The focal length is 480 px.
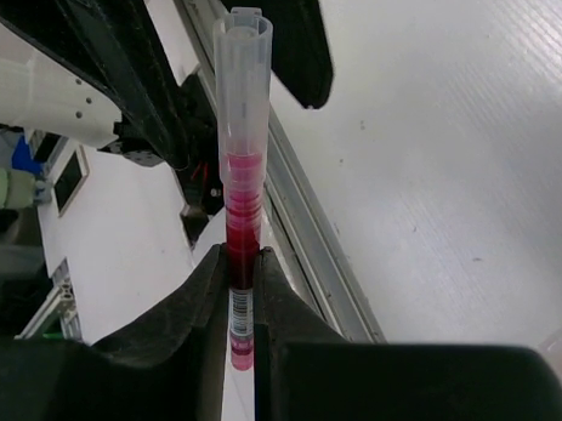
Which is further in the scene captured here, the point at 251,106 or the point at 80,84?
the point at 80,84

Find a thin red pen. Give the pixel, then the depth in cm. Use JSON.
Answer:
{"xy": [242, 198], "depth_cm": 11.9}

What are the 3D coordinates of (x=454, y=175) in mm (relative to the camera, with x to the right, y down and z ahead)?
(143, -29, 396)

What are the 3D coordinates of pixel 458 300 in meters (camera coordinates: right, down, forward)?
(0.142, 0.072, 0.390)

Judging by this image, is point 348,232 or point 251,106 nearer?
point 251,106

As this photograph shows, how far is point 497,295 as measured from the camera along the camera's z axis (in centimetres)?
36.9

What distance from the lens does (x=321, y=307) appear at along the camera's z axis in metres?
0.486

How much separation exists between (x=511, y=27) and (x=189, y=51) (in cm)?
43.1

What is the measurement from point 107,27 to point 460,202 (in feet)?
1.155

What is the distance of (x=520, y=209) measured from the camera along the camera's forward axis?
0.361 m

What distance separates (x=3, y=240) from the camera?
2707mm

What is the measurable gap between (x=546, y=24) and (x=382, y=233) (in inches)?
8.23

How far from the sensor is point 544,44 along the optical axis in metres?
0.354

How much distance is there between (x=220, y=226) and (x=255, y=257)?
46.4cm

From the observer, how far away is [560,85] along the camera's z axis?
34.6 centimetres

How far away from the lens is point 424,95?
419 mm

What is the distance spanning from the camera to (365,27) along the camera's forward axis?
465 millimetres

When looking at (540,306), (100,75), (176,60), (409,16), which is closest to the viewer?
(100,75)
